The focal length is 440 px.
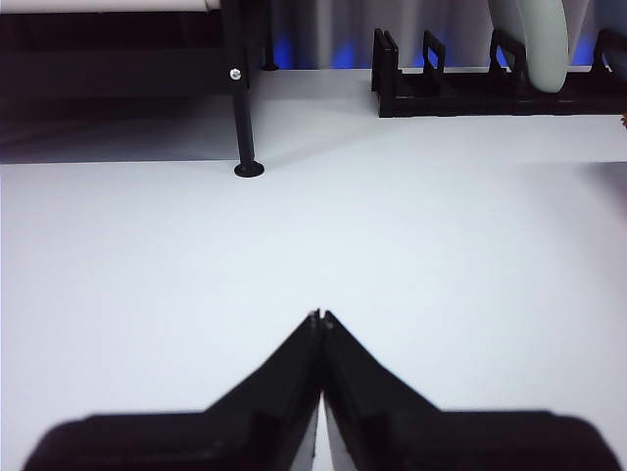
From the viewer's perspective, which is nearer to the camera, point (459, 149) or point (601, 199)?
point (601, 199)

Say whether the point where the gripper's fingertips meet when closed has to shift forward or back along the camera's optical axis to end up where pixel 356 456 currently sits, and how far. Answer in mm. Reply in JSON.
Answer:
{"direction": "back", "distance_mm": 54}

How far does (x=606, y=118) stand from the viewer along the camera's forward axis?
1.783ft

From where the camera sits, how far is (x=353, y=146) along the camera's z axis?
48.6cm

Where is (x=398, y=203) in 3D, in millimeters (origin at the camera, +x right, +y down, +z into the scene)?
(67, -28, 387)

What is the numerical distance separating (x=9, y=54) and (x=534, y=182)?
1.500 feet

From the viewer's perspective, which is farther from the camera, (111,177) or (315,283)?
(111,177)

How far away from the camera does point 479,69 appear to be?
0.72 metres

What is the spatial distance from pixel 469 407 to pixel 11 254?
0.33 meters

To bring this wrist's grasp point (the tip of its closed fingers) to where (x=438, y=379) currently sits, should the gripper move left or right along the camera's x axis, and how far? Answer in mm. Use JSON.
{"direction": "right", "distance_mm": 63}

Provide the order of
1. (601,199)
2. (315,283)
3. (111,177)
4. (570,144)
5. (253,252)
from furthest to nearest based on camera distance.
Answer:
1. (570,144)
2. (111,177)
3. (601,199)
4. (253,252)
5. (315,283)

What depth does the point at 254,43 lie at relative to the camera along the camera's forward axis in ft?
1.42

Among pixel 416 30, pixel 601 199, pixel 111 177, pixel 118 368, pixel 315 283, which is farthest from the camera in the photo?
pixel 416 30

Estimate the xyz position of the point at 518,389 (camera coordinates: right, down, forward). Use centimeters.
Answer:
(10.3, 8.0, 23.3)

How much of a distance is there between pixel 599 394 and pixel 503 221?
0.16 m

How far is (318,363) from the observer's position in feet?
0.37

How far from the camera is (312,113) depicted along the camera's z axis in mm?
570

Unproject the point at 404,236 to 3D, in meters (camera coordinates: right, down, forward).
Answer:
(0.065, 0.001, 0.346)

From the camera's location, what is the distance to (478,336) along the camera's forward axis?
0.862ft

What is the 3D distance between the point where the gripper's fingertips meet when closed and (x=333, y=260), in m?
0.19

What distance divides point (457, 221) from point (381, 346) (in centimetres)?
15.0

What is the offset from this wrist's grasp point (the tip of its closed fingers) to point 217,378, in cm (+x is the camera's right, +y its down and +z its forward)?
(-5.6, 5.0, 11.0)

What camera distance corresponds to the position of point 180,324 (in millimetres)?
275

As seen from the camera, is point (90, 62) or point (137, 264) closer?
point (137, 264)

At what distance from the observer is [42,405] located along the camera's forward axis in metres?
0.23

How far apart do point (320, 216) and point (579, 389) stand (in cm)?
21.7

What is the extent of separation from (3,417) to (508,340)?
0.901ft
